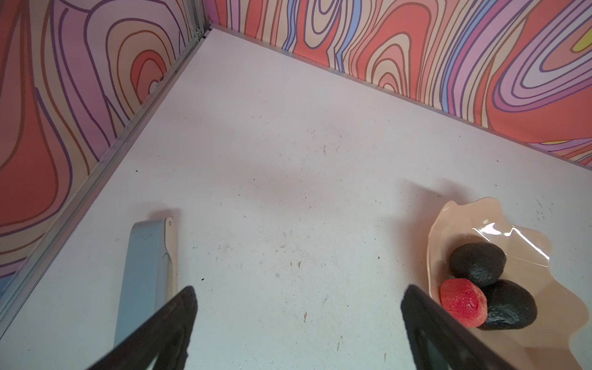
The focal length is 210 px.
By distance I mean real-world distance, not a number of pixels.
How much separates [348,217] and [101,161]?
1.439ft

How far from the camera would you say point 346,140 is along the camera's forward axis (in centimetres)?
42.5

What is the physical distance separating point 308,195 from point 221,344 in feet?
0.744

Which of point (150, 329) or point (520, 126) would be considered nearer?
point (150, 329)

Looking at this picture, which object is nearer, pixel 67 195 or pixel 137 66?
pixel 67 195

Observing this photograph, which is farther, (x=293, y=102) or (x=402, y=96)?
(x=402, y=96)

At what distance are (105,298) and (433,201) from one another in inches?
21.09

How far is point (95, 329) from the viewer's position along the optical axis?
0.240 meters

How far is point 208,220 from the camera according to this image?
31.1cm

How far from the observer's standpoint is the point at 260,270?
299 mm

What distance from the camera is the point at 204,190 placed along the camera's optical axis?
32.8cm

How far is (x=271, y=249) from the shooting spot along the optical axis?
0.313 metres

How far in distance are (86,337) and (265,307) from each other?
0.203 metres

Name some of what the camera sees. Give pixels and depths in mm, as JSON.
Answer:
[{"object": "red apple-like fruit", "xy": [463, 302], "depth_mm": 285}, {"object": "peach-pink fruit bowl", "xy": [449, 221], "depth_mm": 355}]

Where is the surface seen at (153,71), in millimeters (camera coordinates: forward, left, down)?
(419, 292, -207)

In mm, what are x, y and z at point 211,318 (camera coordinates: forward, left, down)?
(266, 111, 165)

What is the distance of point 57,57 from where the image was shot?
25.9 centimetres

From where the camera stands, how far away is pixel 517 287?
0.306 m
